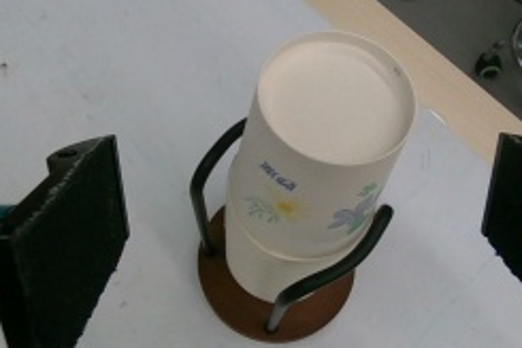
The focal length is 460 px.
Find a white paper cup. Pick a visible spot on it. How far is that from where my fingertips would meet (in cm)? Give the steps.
Where the fingertips would meet: pixel (304, 212), depth ≈ 11.2 cm
White paper cup: pixel (333, 109), depth ≈ 15.5 cm
Forward = object depth - fingertip depth = 15.5 - 11.2 = 4.3 cm
Right of the fingertips ≈ 1.3 cm
Down from the fingertips ≈ -3.2 cm
Straight-line distance = sqrt(forward^2 + right^2 + down^2) = sqrt(4.3^2 + 1.3^2 + (-3.2)^2) = 5.5 cm
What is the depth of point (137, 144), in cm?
35.5
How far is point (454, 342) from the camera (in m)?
0.31
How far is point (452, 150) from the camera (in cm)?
37.0
